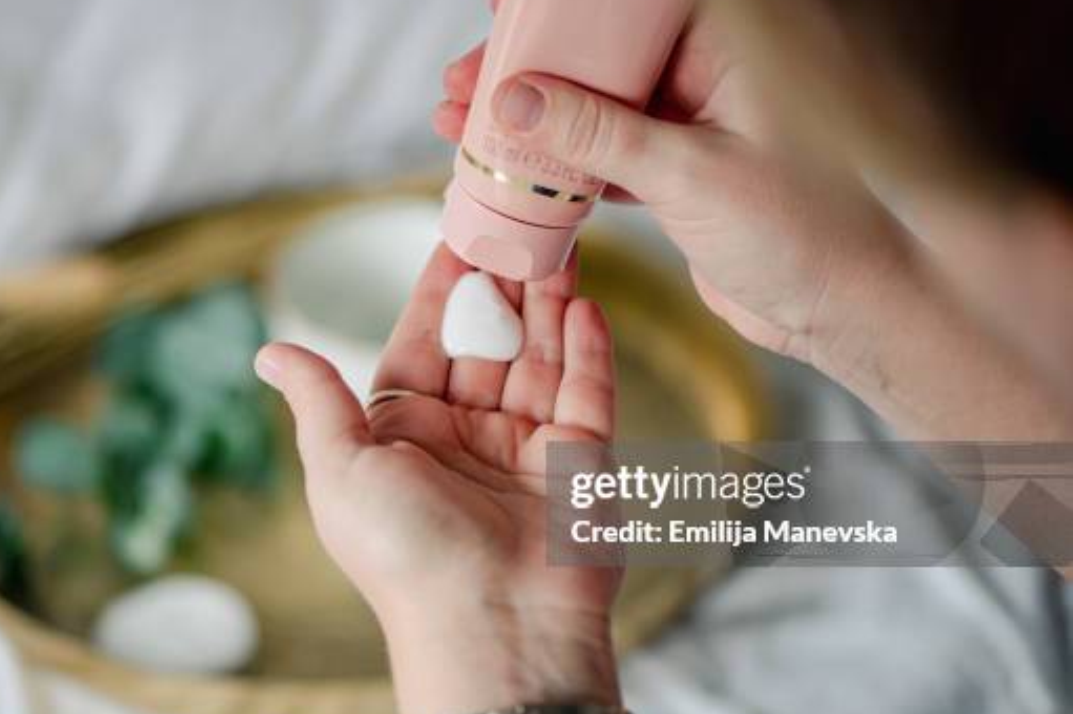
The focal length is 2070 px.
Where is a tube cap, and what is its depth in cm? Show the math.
Pixel: (502, 240)
Endpoints: (444, 217), (563, 263)
Size in the image = √((563 - 444)² + (263 - 217)²) = 128 px
Real size ≈ 4.8 cm
Depth = focal length · real size / size in the image = 2070 · 4.8 / 128 = 77.6 cm
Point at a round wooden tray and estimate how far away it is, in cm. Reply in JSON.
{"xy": [284, 551], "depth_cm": 88.6}
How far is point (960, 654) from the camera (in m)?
0.858
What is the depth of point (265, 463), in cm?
91.0
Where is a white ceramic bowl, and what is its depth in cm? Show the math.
Pixel: (351, 280)
Endpoints: (303, 345), (412, 198)
Size in the image = √((412 - 303)² + (345 - 198)²) = 183 px
Real size ≈ 8.3 cm
Depth = focal length · real size / size in the image = 2070 · 8.3 / 183 = 93.9 cm
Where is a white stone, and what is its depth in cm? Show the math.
Pixel: (179, 626)
Endpoints: (95, 626), (257, 628)
Size in the image = √((257 - 95)² + (628 - 626)²) = 162 px
Real size ≈ 6.7 cm
Depth = focal length · real size / size in the image = 2070 · 6.7 / 162 = 85.6 cm
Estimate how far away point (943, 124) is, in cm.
52.2
